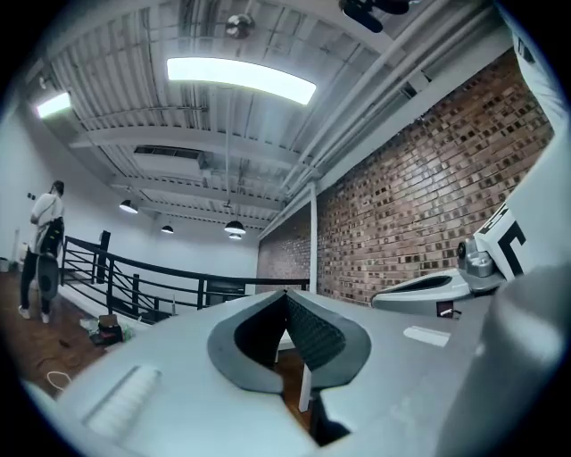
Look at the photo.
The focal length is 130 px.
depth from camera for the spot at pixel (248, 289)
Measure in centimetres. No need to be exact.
Estimated at 648 cm.
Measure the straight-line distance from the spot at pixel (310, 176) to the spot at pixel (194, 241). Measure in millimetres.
Around 5239 mm, point to point.
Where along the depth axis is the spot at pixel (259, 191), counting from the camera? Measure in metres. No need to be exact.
3.48 m or so.
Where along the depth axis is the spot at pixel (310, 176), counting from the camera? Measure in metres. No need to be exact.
Close to 2.28 m.
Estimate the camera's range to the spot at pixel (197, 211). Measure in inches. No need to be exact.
Somewhere near 186 in.
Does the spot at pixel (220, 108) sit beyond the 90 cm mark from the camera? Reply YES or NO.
YES.
